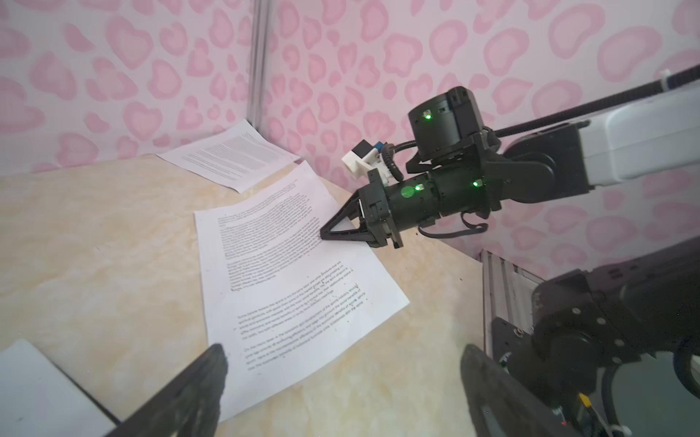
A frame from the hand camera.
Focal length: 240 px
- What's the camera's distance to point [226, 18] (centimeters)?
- 57.4 centimeters
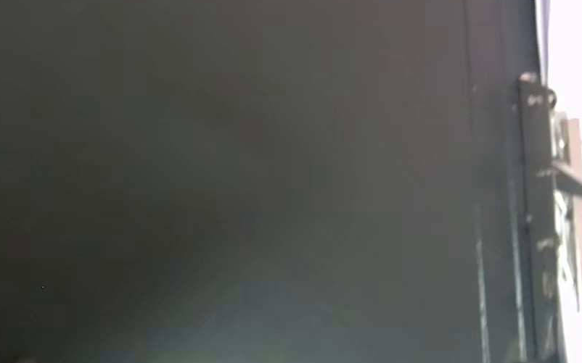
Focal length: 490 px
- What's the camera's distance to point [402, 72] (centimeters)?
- 14.4 centimeters
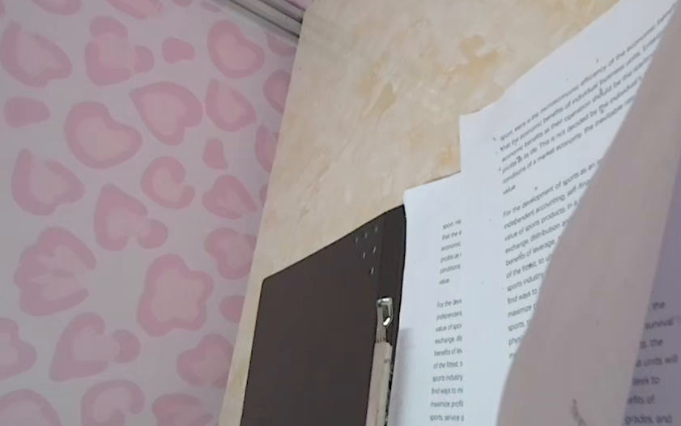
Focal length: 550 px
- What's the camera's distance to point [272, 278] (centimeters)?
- 57.0 centimeters
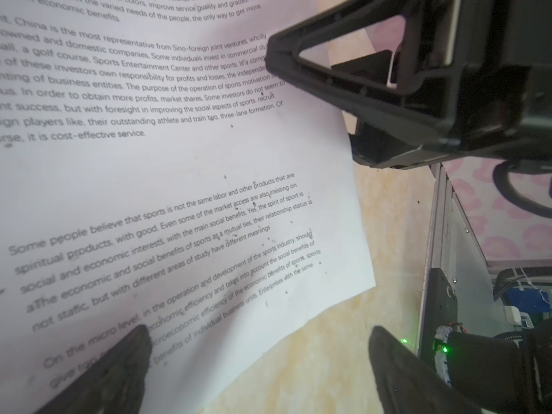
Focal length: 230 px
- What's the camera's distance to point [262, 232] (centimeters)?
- 14.2 centimeters
